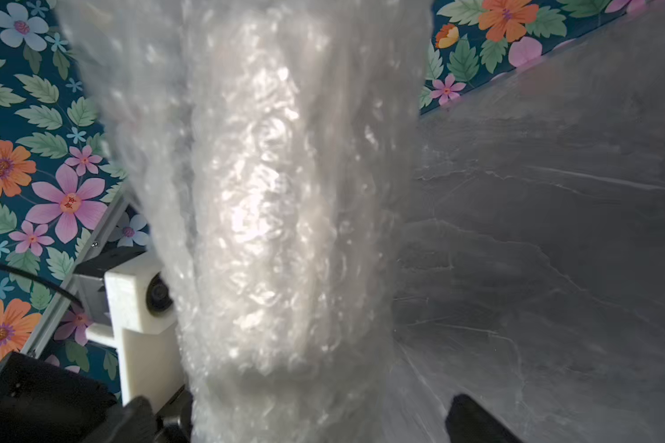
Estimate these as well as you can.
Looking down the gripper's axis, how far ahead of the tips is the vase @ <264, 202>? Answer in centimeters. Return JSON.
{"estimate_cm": 0.6}
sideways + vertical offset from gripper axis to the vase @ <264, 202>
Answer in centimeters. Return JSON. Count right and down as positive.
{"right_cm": -0.7, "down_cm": -6.3}
